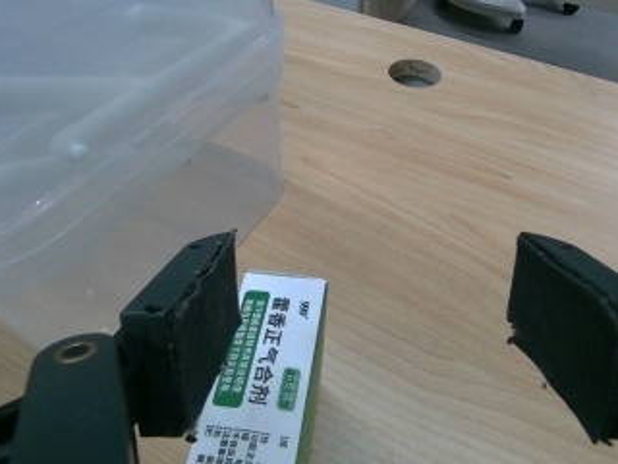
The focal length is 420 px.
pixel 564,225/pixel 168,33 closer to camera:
Pixel 168,33
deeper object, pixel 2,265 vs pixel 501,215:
Pixel 501,215
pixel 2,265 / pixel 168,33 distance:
99 millimeters
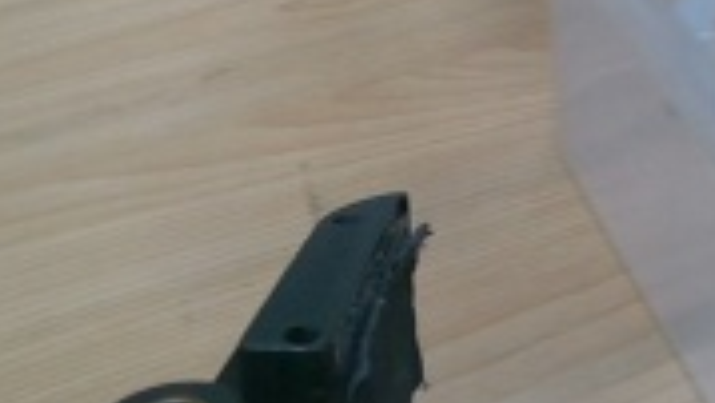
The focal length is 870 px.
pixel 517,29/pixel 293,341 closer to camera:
Pixel 293,341
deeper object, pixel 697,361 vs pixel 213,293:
Pixel 213,293
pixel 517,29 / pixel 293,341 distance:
255 millimeters
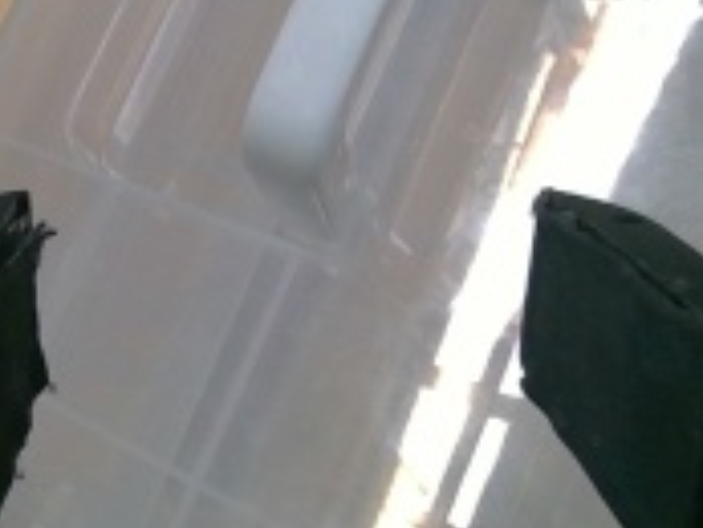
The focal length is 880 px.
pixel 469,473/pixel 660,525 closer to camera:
Pixel 660,525
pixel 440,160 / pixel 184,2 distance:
145 millimeters
